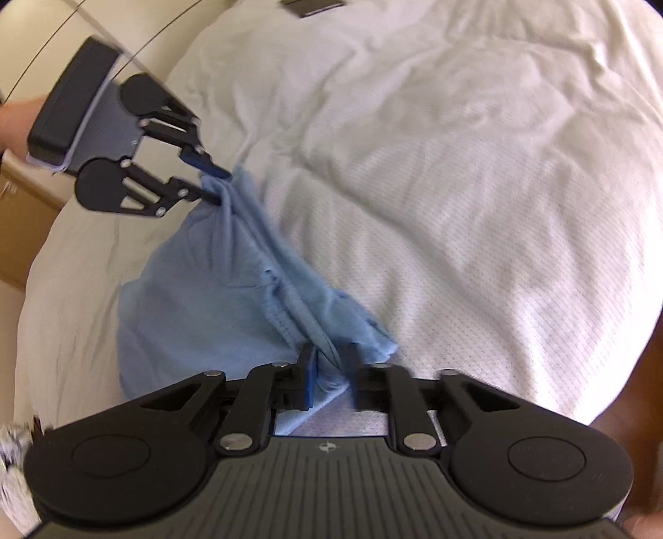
(1) closest to cam between the spot at pixel [159, 183] and the spot at pixel [266, 352]?
Solution: spot at pixel [266, 352]
(2) 34 centimetres — is the spot at pixel [112, 188] closer than that to the camera? Answer yes or no.
Solution: Yes.
(3) i need the depth for the spot at pixel [466, 149]
In cm, please. No need to be exact. Just the number.
Solution: 20
(4) What's the range from the camera to the spot at pixel [160, 99], in cm? No need to be exact. Just the number.
Solution: 20
